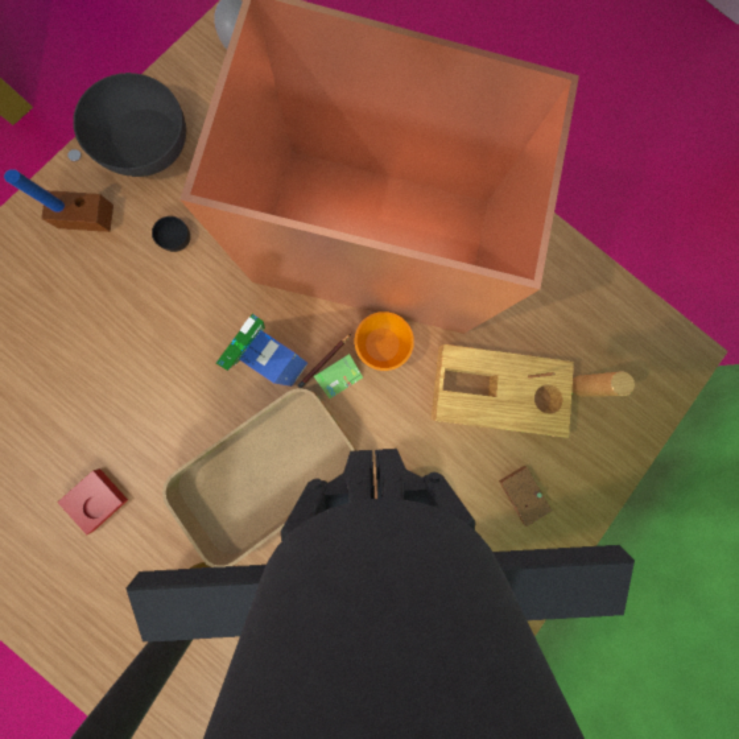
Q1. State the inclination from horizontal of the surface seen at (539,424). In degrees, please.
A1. ~0°

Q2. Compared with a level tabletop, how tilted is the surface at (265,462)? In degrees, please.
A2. ~0°

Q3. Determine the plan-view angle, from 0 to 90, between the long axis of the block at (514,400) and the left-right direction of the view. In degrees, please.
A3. ~7°

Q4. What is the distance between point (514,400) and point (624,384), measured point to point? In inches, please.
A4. ~5.7 inches

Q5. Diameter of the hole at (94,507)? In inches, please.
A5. ~1.3 inches

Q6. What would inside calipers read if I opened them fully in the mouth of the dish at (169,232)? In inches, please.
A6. ~2.0 inches

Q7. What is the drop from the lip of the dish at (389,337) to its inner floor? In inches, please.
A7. ~1.2 inches

